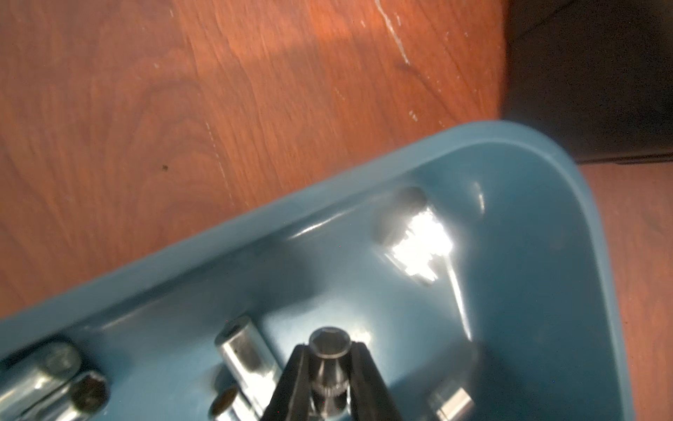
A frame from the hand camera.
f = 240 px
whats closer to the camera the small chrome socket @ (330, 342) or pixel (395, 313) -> small chrome socket @ (330, 342)
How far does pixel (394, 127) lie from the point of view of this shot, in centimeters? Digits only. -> 12.6
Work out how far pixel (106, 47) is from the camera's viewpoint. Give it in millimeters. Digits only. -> 95
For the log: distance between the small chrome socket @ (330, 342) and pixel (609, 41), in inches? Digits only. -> 5.8
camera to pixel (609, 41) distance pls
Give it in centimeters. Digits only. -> 8.9
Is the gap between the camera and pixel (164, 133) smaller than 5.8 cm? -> no
